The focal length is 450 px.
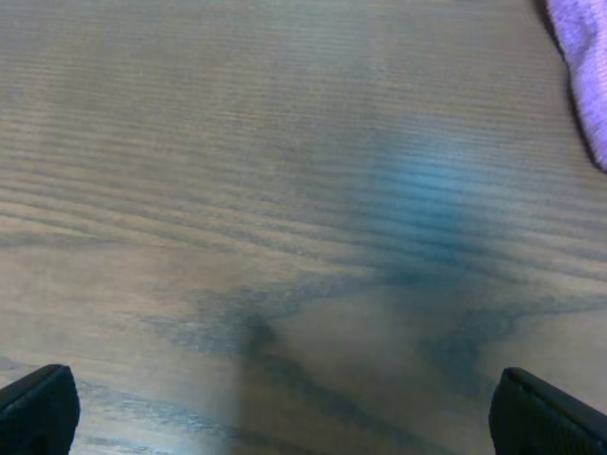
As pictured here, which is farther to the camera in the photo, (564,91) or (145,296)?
(564,91)

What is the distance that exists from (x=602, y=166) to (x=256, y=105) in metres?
0.174

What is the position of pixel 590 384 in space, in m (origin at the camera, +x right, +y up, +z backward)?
(0.113, -0.062, -0.183)

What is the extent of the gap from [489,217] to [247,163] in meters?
0.118

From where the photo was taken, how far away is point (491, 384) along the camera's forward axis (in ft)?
0.598

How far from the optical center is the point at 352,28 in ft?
0.883

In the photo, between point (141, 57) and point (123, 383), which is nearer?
point (123, 383)

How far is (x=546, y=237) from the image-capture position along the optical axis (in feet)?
0.687

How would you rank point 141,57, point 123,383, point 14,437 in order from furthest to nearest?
point 141,57 → point 123,383 → point 14,437

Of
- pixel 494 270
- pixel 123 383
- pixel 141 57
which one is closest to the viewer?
pixel 123 383

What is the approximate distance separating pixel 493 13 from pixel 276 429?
0.848ft

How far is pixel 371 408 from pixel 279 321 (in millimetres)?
50

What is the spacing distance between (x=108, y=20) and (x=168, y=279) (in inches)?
7.15

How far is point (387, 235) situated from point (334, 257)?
1.06 inches

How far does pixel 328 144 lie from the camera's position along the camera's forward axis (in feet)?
0.765

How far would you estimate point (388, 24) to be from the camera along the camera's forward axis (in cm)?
27.0

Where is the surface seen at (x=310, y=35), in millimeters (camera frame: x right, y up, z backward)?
(4, 113, -267)

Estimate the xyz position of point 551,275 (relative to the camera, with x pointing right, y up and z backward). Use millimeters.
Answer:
(108, -21, -202)

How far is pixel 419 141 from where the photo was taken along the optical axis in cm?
23.3

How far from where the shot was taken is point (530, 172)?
225 millimetres

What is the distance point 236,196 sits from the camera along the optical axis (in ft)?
0.724

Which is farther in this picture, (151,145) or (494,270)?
(151,145)

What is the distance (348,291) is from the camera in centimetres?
20.0
